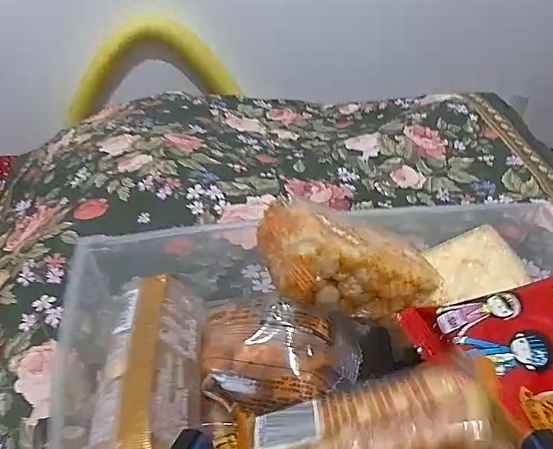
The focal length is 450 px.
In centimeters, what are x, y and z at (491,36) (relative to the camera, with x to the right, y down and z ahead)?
(67.7, -67.3, 132.0)

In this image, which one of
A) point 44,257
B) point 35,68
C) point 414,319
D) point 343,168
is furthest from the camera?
point 35,68

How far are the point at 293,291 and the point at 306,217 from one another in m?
0.031

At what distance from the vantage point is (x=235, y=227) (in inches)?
8.29

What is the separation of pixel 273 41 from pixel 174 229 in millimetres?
1182

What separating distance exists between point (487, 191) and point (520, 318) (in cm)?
26.7

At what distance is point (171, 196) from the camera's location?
1.137 ft

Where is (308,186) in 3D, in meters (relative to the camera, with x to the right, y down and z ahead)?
(0.027, -0.032, 0.385)

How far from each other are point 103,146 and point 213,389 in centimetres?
35.2

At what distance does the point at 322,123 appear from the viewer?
24.21 inches

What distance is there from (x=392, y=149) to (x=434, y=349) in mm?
332

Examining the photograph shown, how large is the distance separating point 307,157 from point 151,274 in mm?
290

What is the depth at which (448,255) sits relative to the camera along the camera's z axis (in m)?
0.221

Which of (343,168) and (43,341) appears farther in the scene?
(343,168)

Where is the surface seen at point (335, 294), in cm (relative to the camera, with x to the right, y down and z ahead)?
(2.4, 2.8, 17.9)

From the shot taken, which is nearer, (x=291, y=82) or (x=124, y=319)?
(x=124, y=319)

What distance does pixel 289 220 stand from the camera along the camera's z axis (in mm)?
186

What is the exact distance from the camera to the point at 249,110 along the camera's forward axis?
2.047 ft

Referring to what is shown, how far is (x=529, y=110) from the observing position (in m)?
1.532

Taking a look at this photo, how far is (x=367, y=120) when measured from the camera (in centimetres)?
59.5

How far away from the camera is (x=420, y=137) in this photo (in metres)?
0.475

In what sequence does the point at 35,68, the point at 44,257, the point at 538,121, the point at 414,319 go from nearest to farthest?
the point at 414,319 → the point at 44,257 → the point at 35,68 → the point at 538,121

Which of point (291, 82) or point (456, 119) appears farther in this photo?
point (291, 82)
